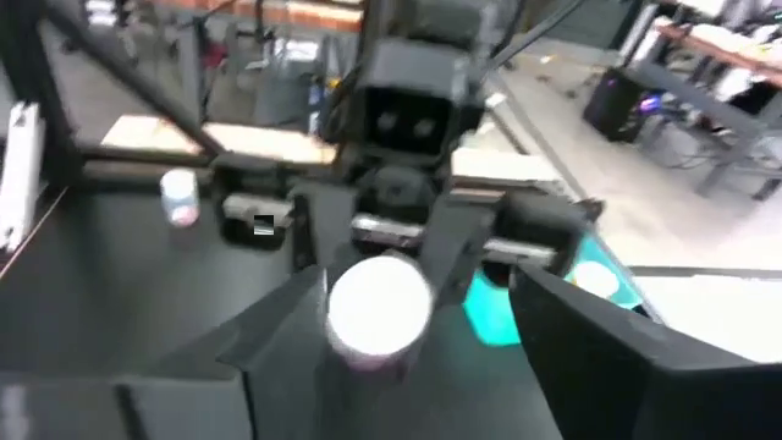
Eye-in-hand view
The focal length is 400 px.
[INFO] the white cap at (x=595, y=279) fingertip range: 41.0 cm
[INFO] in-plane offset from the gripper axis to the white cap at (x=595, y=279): right 22.3 cm; down 16.8 cm
